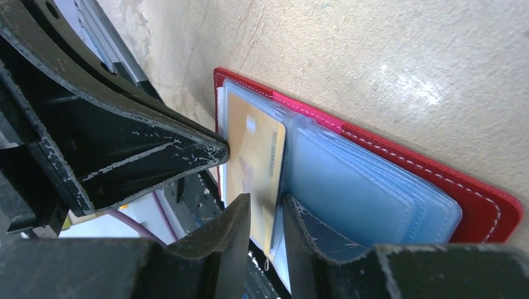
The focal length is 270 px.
Question: If the robot picked up the golden card, would it need to carry it left or right to reach the red cover at 493,210? Return JSON.
Answer: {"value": "right"}

Question: camera-relative depth of the red cover at 493,210 versus the golden card: closer or farther? Return JSON.
Answer: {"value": "closer"}

Question: Down or up in the picture: which way must the golden card go to end up at the red cover at 493,210? Return JSON.
Answer: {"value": "down"}

